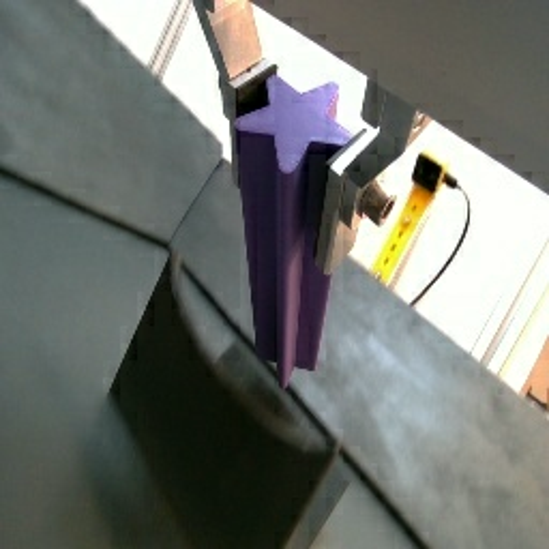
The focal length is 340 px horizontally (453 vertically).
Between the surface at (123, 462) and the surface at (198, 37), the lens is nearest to the surface at (123, 462).
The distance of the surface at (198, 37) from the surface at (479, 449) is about 97.8 centimeters.
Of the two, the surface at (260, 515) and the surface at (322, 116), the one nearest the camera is the surface at (322, 116).
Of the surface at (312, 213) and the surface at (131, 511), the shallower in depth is the surface at (312, 213).
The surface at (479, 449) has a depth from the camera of 35.3 centimeters.
